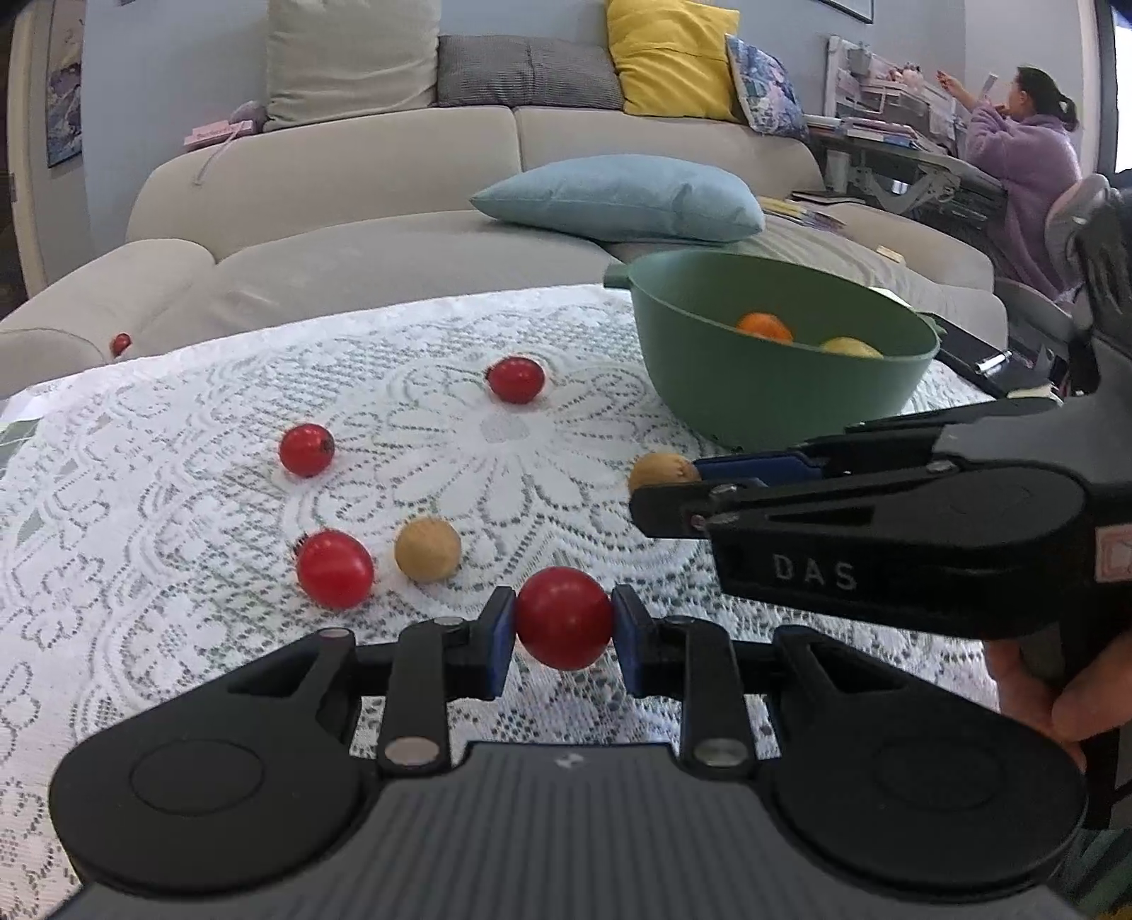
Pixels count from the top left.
Set the gripper width for the small round red fruit at (x=516, y=381): how wide is it?
a) 5.9 cm
b) 3.2 cm

b

Which one is more distant from the lens: the green two-handled bowl at (x=744, y=391) or the blue cushion at (x=622, y=196)?
a) the green two-handled bowl
b) the blue cushion

b

If you measured straight from the blue cushion at (x=622, y=196) to the red cherry tomato at (x=564, y=614) with a ruler, what would you get?
a) 128.2 cm
b) 74.1 cm

b

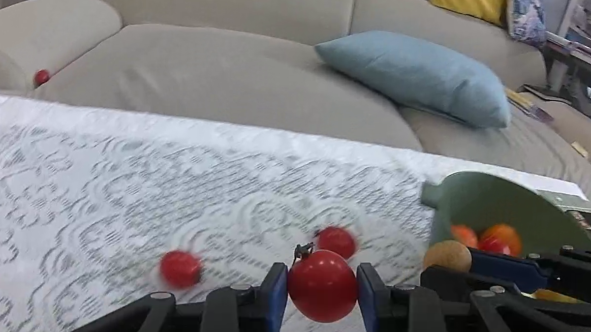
Which one is more distant from the lens: the red fruit at (x=180, y=268) or the blue cushion at (x=421, y=75)?
a) the blue cushion
b) the red fruit

a

If you measured straight from the green bowl at (x=478, y=201) to the red fruit at (x=180, y=268) with a ruler, what would you get?
a) 50.6 cm
b) 10.1 cm
c) 29.6 cm
d) 17.3 cm

c

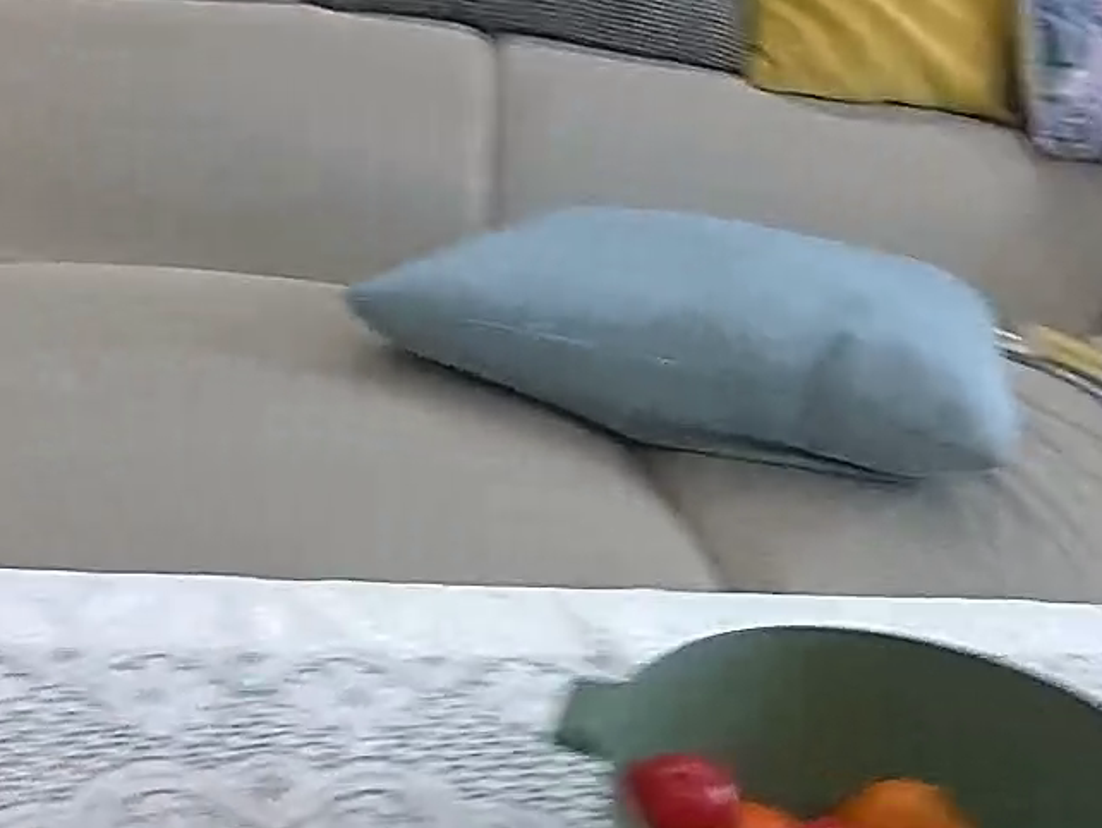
Which one is more distant from the lens: the blue cushion at (x=708, y=335) or the red tomato at (x=678, y=792)?
a) the red tomato
b) the blue cushion

b

If you measured straight from the blue cushion at (x=708, y=335) to the red tomato at (x=678, y=792) with a ruler, what would you get?
a) 112.1 cm
b) 51.7 cm

b

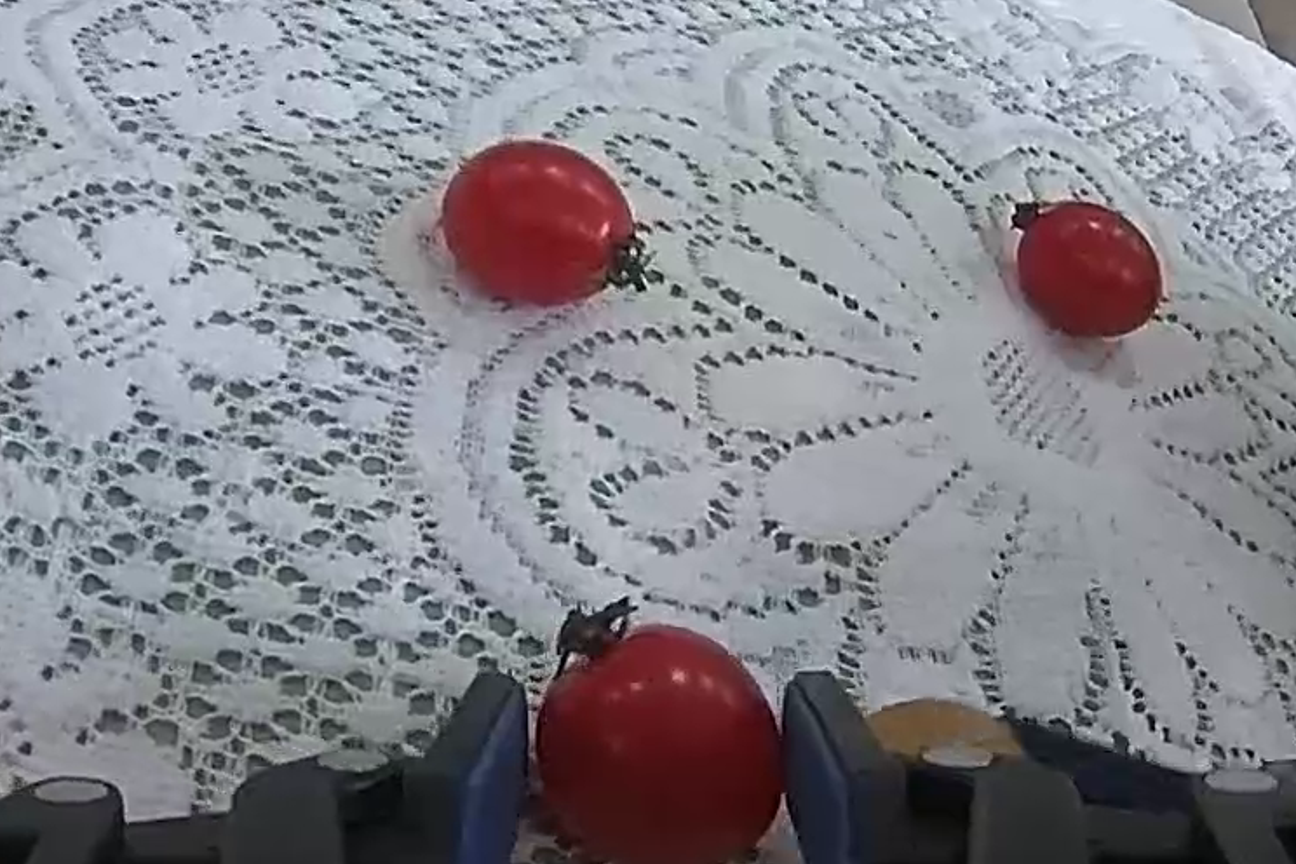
Which one is more distant from the lens: the red cherry tomato at (x=654, y=739) or the red fruit at (x=537, y=220)?
a) the red fruit
b) the red cherry tomato

a

If you measured straight from the red cherry tomato at (x=654, y=739) to the red fruit at (x=537, y=220) with a ruler, what would you get?
a) 10.2 cm
b) 5.1 cm
c) 20.2 cm
d) 40.4 cm

a

